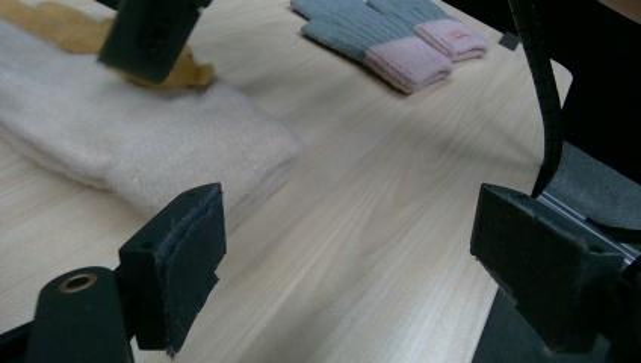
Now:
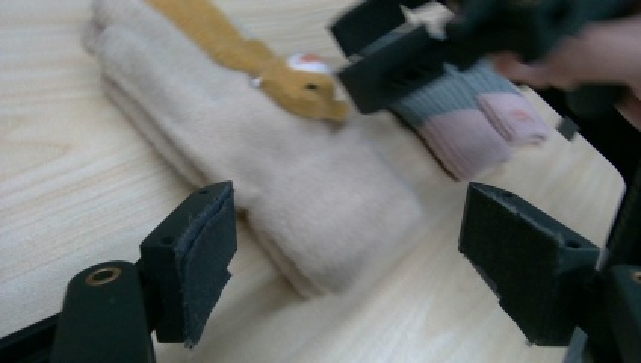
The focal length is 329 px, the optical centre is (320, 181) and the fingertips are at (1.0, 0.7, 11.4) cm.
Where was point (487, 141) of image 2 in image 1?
[427, 57]
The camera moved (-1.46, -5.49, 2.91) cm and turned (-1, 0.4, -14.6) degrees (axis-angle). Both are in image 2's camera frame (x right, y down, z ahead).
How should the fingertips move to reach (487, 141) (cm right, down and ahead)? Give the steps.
In image 1: (427, 57)
Lens distortion: small
With the camera's turn undone = (427, 57) rotated by (1, -0.4, 14.6) degrees = (454, 82)
Parallax in y = 82 - 141 = -59 px
Pixels from centre = 82 - 181 = -99 px
Depth = (focal length * move down - pixels from centre * move ahead) / parallax = (329 * (-5.49) - (-99) * 2.91) / (-59) = (-1806.21 - (-288.09)) / (-59) = -1518.12 / (-59) = 25.7 cm
Right of the camera = (x - centre x) * depth / focal length = (487 - 320) * 25.7 / 329 = 13.0 cm
Down from the camera = (y - centre y) * depth / focal length = (141 - 181) * 25.7 / 329 = -3.1 cm
From the fingertips = (right, down, depth) - fingertips = (13.0, -3.1, 25.7) - (1.0, 0.7, 11.4) = (12.0, -3.8, 14.3) cm
Between the fingers? no
